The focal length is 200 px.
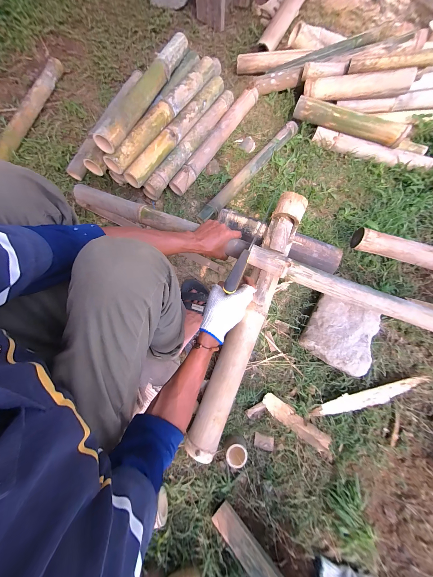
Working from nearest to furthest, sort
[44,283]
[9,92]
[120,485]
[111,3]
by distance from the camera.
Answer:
[120,485] → [44,283] → [9,92] → [111,3]

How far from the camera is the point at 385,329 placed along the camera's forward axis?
663mm

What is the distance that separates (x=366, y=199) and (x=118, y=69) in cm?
134.1

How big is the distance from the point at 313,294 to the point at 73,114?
1301 millimetres

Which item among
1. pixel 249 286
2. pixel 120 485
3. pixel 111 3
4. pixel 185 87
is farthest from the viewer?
pixel 111 3

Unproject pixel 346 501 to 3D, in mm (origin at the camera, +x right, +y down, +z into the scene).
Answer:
(325, 530, 501)

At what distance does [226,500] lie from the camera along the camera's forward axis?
558 millimetres

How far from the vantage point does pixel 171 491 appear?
570mm

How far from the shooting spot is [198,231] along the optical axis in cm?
53.6

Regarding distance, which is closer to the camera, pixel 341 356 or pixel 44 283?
pixel 44 283

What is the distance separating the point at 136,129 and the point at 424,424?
3.856ft

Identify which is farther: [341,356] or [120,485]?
[341,356]

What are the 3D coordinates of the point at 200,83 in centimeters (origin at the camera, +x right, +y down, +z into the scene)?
(-6.0, -78.7, 77.1)

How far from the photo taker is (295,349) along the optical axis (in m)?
0.665

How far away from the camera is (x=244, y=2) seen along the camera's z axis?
1.162 metres

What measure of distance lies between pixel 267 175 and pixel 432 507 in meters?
1.111

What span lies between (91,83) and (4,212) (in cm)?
116.0

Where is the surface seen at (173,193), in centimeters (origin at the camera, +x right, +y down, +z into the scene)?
(-18.1, -39.8, 84.0)

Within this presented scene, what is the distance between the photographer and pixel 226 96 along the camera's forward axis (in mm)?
879

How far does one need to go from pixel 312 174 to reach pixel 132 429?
3.419 ft

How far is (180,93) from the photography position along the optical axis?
719 millimetres

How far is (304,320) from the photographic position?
25.92 inches

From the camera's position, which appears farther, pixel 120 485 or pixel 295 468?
pixel 295 468
